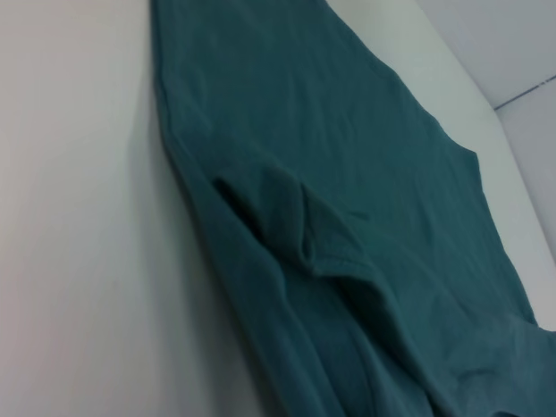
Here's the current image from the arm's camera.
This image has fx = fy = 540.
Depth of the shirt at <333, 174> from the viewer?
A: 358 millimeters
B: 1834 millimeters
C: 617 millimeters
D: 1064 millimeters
A
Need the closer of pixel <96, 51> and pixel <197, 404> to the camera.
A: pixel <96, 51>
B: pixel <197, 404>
B
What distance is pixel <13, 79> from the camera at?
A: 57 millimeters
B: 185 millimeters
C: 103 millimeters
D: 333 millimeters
B
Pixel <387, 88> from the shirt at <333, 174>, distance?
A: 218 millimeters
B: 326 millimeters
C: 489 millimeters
A
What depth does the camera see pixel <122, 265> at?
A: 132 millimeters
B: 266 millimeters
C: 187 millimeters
C
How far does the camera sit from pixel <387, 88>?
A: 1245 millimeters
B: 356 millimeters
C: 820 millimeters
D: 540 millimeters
D
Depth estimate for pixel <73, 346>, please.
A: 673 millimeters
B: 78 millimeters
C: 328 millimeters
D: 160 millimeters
D
